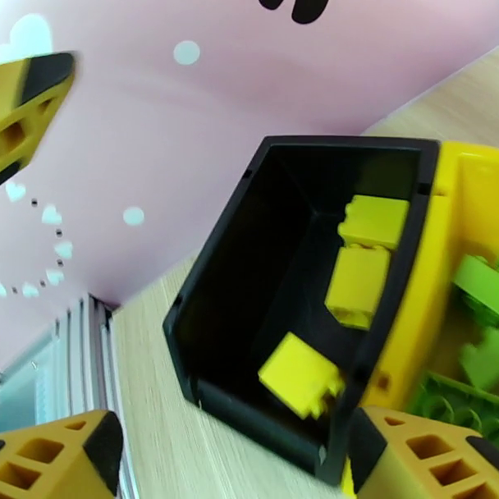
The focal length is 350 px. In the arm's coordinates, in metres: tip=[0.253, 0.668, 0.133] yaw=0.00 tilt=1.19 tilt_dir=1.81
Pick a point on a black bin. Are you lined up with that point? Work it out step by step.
Black bin: pixel (220, 328)
Where the gripper would land if it went straight down: (318, 444)
Error right in the picture ≈ -0.056 m
Error up in the picture ≈ 0.080 m
Picture right, in the arm's axes = (cos(yaw), sin(yaw)) = (cos(0.00), sin(0.00)) = (1.000, 0.000)
Picture up, in the arm's axes = (-sin(yaw), cos(yaw)) = (0.000, 1.000)
Move = error right × picture right + error up × picture up = -0.056 × (1.000, 0.000) + 0.080 × (0.000, 1.000) = (-0.056, 0.080) m
New position = tip + move = (0.253, 0.668) + (-0.056, 0.080) = (0.197, 0.748) m
Distance to move = √((-0.056)² + 0.080²) = 0.098 m
Lined up (within 0.02 m)? 0.098 ≥ 0.02, so no
